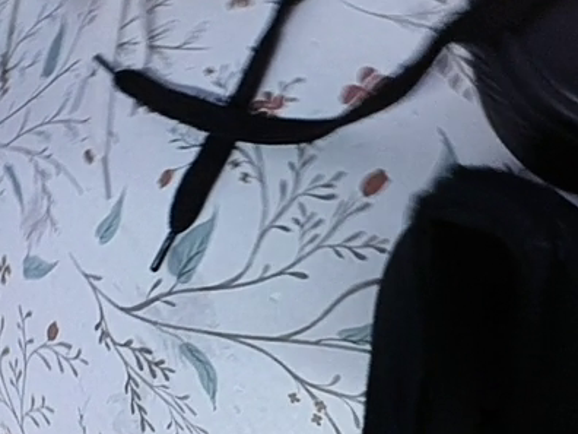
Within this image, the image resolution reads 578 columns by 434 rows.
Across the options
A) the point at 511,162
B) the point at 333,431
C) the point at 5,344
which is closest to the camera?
the point at 511,162

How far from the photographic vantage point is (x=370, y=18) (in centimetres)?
15.4

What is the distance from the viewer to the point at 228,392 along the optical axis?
0.170m

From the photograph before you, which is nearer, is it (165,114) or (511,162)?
(511,162)

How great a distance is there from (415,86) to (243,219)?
0.237ft

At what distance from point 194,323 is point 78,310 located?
69 mm

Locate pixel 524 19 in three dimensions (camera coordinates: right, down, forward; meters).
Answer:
(0.049, -0.042, 0.091)

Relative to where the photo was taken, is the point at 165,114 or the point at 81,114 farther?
the point at 81,114

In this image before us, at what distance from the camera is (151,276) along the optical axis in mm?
189

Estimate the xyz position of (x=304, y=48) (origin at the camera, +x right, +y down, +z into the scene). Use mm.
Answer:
(4, -57, 164)

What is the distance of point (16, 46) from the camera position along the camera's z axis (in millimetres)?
253

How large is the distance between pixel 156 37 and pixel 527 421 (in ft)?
0.629

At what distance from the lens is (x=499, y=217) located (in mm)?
63

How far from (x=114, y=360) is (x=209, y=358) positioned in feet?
0.169

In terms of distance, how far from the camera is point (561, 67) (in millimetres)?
87

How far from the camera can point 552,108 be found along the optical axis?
8.8cm

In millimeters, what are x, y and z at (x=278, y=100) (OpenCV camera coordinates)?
(-4, -40, 167)

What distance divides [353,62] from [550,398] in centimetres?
11.7

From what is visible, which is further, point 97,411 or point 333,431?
point 97,411

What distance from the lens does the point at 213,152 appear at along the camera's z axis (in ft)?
0.576

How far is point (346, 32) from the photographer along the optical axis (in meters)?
0.157

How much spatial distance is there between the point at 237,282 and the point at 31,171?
0.452ft

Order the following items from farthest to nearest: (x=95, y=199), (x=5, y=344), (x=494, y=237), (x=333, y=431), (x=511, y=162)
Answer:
(x=5, y=344) → (x=95, y=199) → (x=333, y=431) → (x=511, y=162) → (x=494, y=237)
